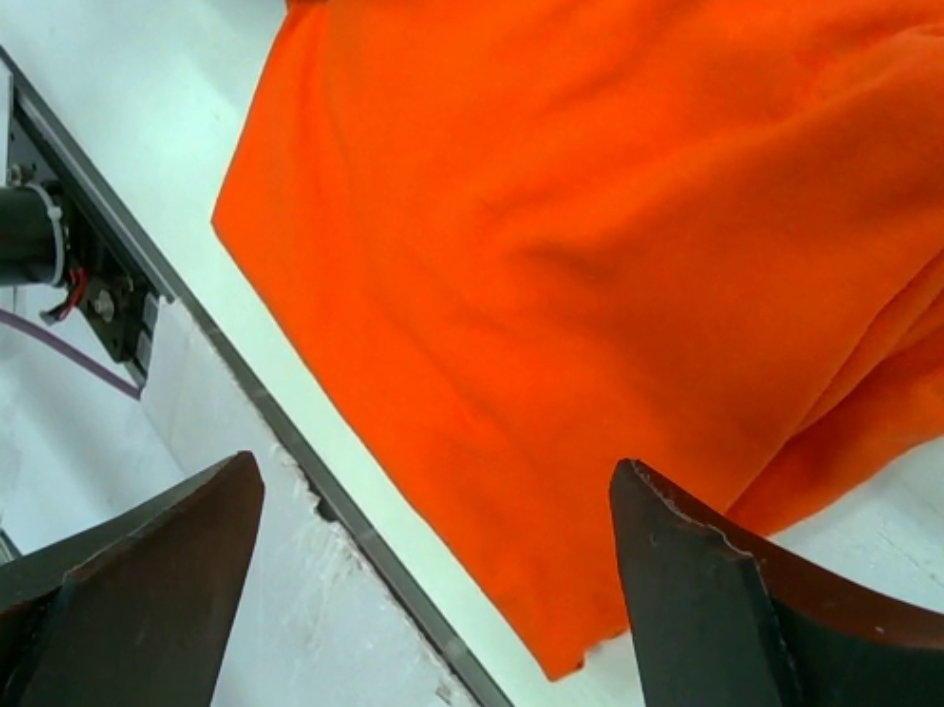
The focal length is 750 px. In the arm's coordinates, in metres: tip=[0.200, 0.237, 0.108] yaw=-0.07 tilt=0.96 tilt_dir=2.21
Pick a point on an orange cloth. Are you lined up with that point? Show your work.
Orange cloth: at (696, 200)
Spot straight below the gripper: (623, 411)
Offset right in the image ≈ 0.019 m
Offset up in the image ≈ 0.055 m
Image right, in the arm's axes = (cos(yaw), sin(yaw)) = (cos(-0.07), sin(-0.07)) = (0.998, -0.070)
Image up, in the arm's axes = (-sin(yaw), cos(yaw)) = (0.070, 0.998)
Move = offset right * image right + offset up * image up = 0.019 * (0.998, -0.070) + 0.055 * (0.070, 0.998) = (0.023, 0.054) m
Goal = tip + move = (0.200, 0.237) + (0.023, 0.054) = (0.223, 0.291) m
Distance to move = sqrt(0.023^2 + 0.054^2) = 0.059 m
Lined up (within 0.02 m)? 0.059 >= 0.02, so no
